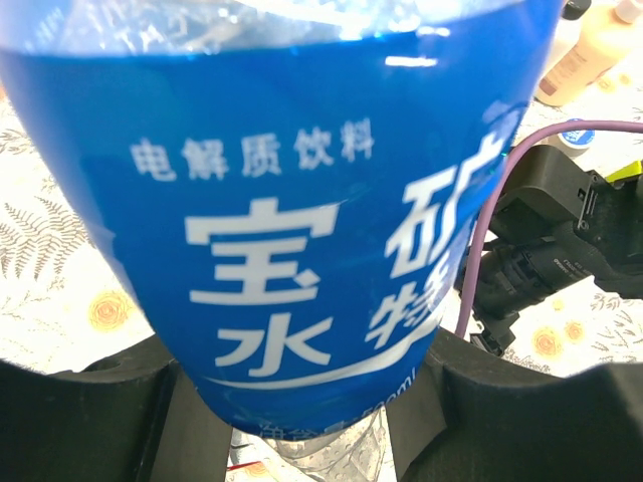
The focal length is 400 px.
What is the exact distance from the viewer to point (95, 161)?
1.77 inches

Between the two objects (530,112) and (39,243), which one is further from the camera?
(530,112)

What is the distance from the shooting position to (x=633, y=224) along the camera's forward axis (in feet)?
0.816

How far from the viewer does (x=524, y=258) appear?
0.305 metres

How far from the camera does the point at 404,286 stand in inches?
2.41

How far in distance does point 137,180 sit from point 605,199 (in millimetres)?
309

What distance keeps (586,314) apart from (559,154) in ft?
1.106

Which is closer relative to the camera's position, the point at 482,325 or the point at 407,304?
the point at 407,304

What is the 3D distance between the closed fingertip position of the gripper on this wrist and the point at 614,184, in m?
0.255

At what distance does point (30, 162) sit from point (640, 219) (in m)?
0.581

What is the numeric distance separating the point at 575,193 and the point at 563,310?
0.300 m

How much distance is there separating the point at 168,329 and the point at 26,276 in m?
0.454

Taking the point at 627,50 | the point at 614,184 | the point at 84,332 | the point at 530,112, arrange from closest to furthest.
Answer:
the point at 614,184
the point at 84,332
the point at 627,50
the point at 530,112

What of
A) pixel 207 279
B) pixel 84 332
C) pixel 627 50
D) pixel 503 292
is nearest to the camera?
pixel 207 279

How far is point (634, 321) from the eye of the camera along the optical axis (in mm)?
498

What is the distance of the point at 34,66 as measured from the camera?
0.041m

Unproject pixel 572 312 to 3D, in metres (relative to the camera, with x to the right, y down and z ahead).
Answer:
(0.325, 0.086, 0.490)

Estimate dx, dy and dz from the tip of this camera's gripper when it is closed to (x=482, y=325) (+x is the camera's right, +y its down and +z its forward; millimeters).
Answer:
(147, 52, 188)

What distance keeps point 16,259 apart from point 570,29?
0.636 m

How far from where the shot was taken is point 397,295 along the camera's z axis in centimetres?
6.2

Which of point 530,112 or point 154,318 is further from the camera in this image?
point 530,112

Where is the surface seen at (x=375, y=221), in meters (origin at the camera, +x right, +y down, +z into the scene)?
(0.008, -0.003, 0.051)

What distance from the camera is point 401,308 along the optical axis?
0.212 ft

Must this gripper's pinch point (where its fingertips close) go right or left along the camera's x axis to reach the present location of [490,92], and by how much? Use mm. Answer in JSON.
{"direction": "right", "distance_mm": 23}

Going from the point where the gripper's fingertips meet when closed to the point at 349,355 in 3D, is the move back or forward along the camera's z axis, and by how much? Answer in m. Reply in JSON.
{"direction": "back", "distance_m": 0.081}

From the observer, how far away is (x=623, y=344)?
48.7 centimetres

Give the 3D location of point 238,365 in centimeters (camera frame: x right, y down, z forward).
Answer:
(-1.3, 2.1, 6.8)
